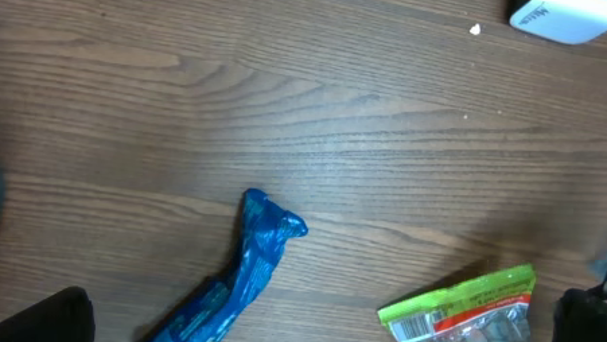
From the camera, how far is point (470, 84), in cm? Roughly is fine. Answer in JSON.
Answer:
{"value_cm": 43}
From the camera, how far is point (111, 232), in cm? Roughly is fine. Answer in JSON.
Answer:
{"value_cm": 38}
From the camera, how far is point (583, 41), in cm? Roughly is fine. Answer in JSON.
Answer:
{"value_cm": 42}
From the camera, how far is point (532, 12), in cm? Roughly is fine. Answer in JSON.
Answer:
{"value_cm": 40}
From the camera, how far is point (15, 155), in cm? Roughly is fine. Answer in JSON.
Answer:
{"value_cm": 37}
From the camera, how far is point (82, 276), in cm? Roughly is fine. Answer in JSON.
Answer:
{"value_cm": 38}
